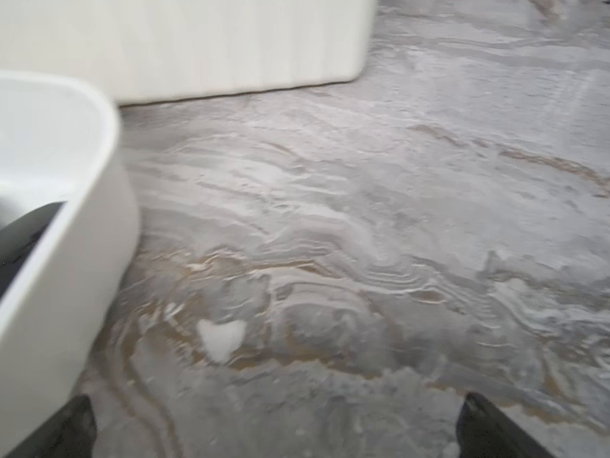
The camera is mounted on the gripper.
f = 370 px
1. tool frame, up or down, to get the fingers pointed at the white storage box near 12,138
You'd move up.
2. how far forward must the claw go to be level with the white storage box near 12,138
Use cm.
12 cm ahead.
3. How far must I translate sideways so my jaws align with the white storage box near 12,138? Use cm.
14 cm left, approximately.
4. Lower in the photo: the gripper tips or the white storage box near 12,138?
In the photo, the gripper tips appear lower than the white storage box near 12,138.
